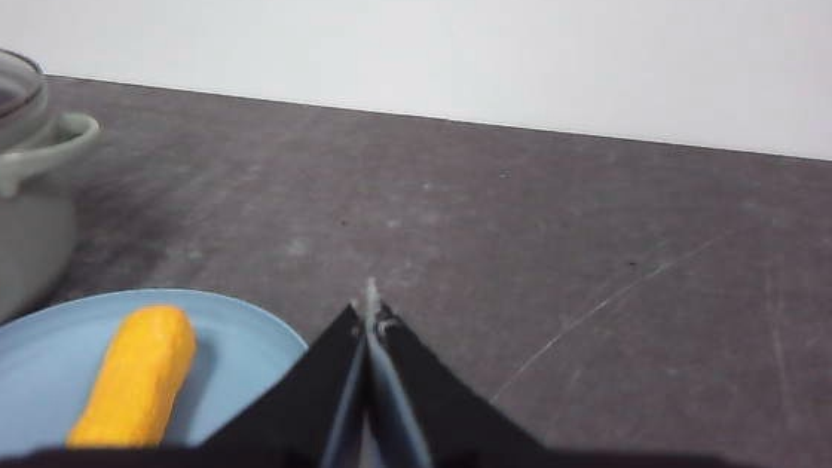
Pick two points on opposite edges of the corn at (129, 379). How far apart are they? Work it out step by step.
Real size ≈ 3.8 cm
Edge pixels: (101, 366), (174, 400)
Size in the image = √((174 - 101)² + (400 - 366)²) = 81 px
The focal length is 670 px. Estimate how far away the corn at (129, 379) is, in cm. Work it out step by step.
Distance from the camera = focal length × real size / size in the image = 670 × 3.8 / 81 = 31.4 cm
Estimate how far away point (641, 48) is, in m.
0.70
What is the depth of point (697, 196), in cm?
61.2
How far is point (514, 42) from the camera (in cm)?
72.3
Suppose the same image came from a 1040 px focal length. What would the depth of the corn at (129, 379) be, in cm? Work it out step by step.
Distance from the camera = focal length × real size / size in the image = 1040 × 3.8 / 81 = 48.8 cm
